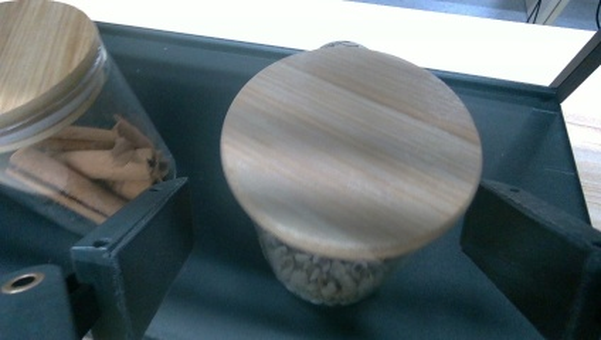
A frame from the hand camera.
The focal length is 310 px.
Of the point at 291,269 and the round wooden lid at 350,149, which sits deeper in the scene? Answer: point at 291,269
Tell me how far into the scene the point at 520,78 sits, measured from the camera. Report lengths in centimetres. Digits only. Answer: 22.5
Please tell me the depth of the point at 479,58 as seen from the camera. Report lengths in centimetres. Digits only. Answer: 23.6
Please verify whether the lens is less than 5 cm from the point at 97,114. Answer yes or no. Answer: no
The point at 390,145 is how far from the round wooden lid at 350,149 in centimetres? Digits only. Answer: 1.0
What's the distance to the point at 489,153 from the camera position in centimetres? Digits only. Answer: 17.8
